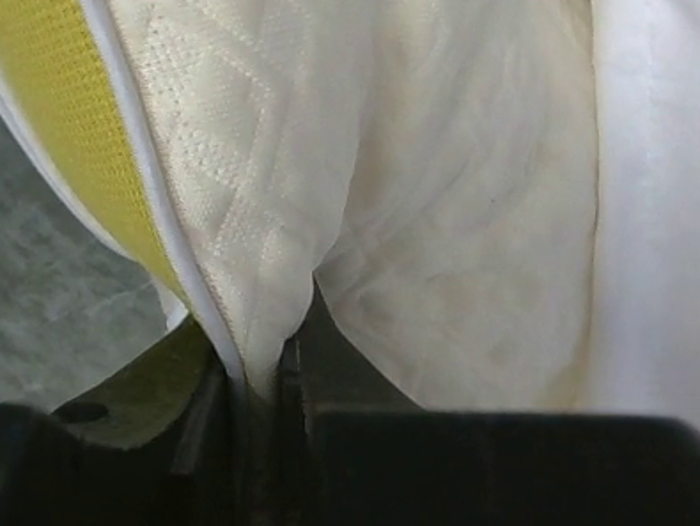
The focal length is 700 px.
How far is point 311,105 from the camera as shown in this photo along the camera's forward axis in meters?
0.105

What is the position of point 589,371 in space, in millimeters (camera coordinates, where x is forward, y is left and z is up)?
(220, -72, -32)

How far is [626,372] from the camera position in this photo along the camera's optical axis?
8.41 inches

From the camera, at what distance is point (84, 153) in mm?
98

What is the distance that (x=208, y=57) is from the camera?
0.091 meters

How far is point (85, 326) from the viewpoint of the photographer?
0.343m

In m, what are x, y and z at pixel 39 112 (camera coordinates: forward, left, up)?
(0.101, 0.047, 0.023)

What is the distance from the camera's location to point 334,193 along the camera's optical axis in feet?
0.375

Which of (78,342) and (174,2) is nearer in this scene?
(174,2)

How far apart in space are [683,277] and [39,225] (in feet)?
0.910

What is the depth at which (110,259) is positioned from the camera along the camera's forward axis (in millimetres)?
331

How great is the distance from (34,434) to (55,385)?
354 mm

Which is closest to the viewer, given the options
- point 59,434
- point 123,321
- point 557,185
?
point 59,434

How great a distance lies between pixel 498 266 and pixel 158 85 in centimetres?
12.6

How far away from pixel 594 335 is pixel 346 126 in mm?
134

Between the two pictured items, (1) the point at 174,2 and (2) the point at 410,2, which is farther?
(2) the point at 410,2

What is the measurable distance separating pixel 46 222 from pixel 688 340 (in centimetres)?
27.6

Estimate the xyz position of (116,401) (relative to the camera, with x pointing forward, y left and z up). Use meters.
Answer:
(0.078, 0.026, -0.016)

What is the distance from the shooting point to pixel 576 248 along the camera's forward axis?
0.682 ft

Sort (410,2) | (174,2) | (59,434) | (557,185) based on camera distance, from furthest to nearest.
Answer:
(557,185) > (410,2) > (174,2) > (59,434)

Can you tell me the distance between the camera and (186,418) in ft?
0.242

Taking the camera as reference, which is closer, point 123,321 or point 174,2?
point 174,2

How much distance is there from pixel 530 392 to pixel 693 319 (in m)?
0.050
